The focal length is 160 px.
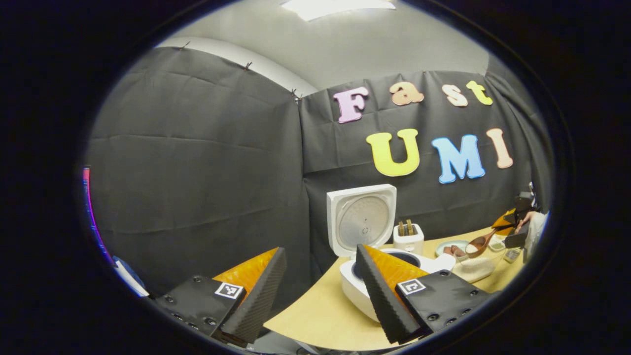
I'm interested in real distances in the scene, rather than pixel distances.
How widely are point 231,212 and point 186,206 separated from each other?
9.88 inches

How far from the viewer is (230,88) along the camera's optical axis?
0.728 m

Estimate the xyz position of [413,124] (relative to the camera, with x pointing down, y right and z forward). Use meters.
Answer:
(-0.426, 0.671, 0.871)

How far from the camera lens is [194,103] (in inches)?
20.75

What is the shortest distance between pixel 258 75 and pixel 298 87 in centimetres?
178.1

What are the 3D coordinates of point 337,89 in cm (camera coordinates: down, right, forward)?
(-93.4, 20.0, 122.9)

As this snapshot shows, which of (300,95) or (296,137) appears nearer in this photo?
(296,137)

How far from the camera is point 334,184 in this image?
1157 millimetres

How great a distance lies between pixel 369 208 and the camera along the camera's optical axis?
50.0 centimetres

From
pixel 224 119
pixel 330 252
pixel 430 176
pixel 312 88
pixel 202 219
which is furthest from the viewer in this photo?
pixel 312 88

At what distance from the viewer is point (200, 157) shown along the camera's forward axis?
0.580m

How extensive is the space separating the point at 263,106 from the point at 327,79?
7.795 feet

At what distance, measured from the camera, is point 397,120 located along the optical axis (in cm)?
93.8

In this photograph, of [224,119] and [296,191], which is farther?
[296,191]

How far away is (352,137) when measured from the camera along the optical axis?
3.672ft

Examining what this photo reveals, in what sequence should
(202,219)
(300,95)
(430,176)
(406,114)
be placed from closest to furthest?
(202,219) → (430,176) → (406,114) → (300,95)

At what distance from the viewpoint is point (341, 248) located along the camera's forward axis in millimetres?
486

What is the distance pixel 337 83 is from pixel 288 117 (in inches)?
89.05

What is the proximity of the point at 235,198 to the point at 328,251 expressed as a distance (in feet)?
2.818

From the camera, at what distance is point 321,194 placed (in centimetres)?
120.2

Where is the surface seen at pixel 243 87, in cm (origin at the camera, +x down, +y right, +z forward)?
(-71.4, -50.1, 82.2)

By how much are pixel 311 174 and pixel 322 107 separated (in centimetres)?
70.3

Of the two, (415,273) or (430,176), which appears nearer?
(415,273)
